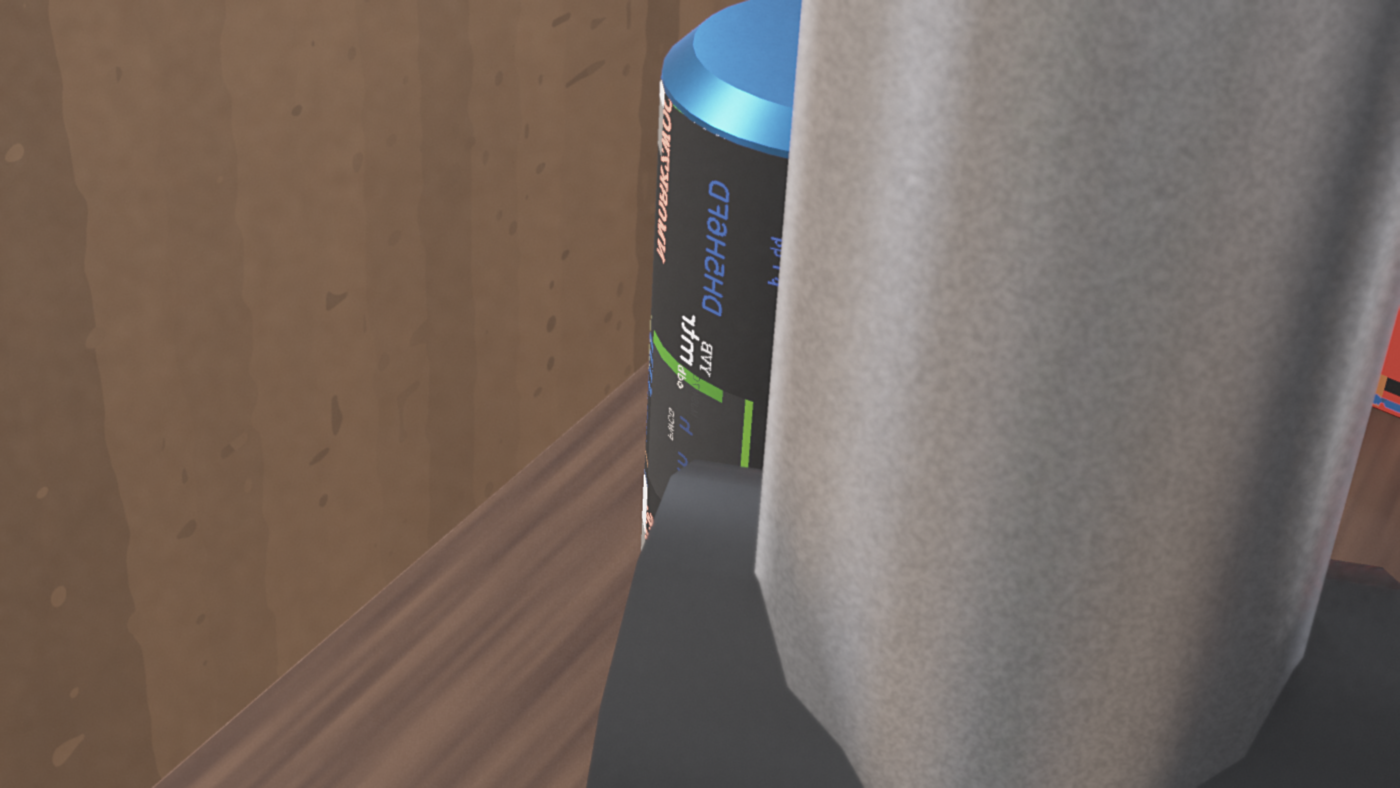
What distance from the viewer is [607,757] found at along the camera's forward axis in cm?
17.0

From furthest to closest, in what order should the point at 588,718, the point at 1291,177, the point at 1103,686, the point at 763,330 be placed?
the point at 588,718 > the point at 763,330 > the point at 1103,686 > the point at 1291,177

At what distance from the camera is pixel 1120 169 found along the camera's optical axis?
13.0 cm

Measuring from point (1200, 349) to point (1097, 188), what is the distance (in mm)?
15

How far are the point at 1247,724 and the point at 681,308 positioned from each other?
0.120 m

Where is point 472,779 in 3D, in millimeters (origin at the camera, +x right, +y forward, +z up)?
(-39, 329, -66)

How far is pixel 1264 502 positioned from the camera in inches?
5.84

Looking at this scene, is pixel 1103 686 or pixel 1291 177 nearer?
pixel 1291 177

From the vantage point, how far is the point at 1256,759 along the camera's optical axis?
16.5cm

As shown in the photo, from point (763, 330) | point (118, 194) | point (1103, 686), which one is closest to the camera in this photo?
point (1103, 686)

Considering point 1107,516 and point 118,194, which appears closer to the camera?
point 1107,516

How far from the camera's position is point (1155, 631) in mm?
151

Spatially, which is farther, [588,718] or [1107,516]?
[588,718]

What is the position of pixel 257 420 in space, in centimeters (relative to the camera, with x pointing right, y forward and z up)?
(-18.8, 82.2, -1.1)

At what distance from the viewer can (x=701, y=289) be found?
0.259 meters

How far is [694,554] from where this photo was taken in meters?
0.179

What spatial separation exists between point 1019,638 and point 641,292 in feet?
3.192

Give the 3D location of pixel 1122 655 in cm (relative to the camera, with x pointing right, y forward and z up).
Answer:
(3.3, 15.2, -2.1)

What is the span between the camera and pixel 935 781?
16.2cm

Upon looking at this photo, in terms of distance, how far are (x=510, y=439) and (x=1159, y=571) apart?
0.893 metres

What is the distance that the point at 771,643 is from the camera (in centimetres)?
17.3

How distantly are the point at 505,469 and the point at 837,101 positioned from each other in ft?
2.958

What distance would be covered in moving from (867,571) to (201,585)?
0.706 m
